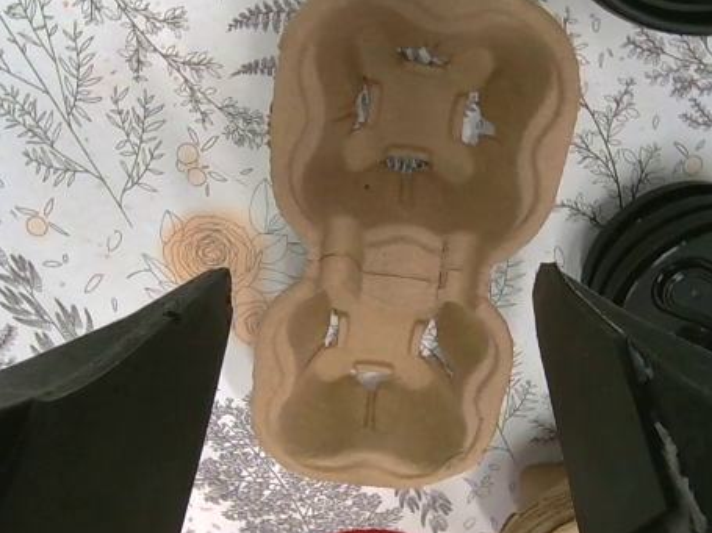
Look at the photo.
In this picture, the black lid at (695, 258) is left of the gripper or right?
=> My answer: right.
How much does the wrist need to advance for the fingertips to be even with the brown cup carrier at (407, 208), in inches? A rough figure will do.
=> 3 inches.
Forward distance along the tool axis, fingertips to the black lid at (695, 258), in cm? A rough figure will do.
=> That'd be 6 centimetres.
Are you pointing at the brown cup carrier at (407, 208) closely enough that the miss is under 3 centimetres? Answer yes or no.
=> No.
